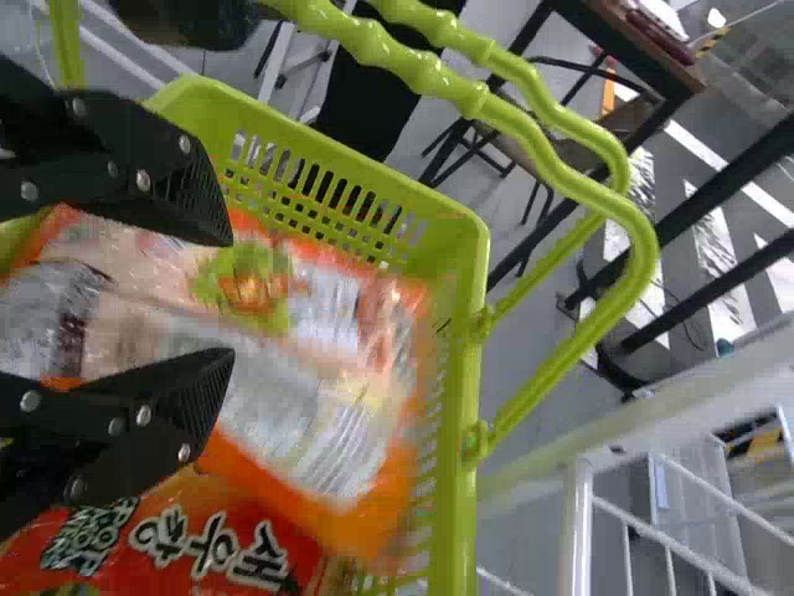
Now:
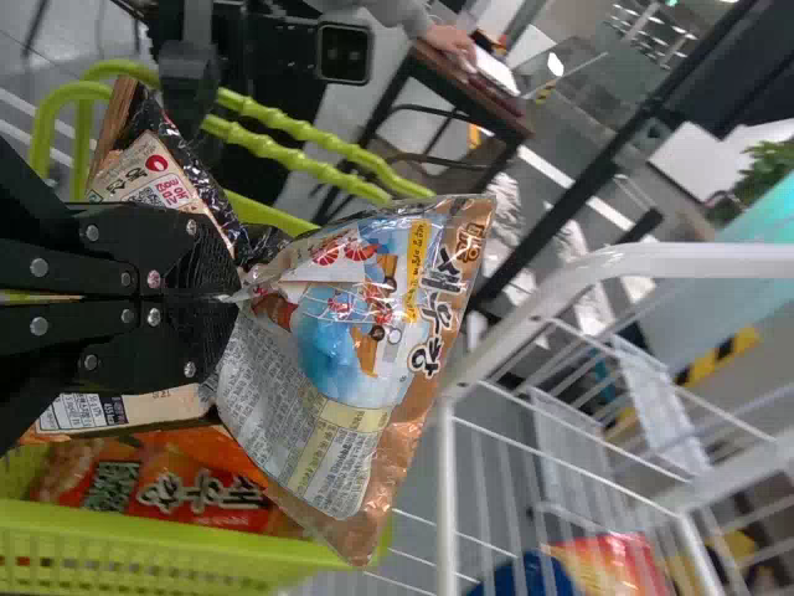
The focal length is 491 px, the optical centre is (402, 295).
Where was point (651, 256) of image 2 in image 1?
out of view
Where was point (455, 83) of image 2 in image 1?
[610, 19]
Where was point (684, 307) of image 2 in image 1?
out of view
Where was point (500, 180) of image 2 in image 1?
[636, 152]
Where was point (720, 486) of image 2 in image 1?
out of view
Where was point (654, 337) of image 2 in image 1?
out of view
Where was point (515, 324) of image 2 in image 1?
[757, 371]
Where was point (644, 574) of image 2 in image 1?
out of view
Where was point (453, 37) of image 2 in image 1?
out of view
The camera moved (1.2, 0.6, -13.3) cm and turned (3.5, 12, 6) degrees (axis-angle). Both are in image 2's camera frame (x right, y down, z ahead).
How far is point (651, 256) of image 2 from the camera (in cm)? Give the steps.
Match in image 1: out of view, so can't triangulate
Depth ≈ 27.3 cm
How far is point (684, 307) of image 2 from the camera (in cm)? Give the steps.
Match in image 1: out of view, so can't triangulate
Depth ≈ 199.8 cm
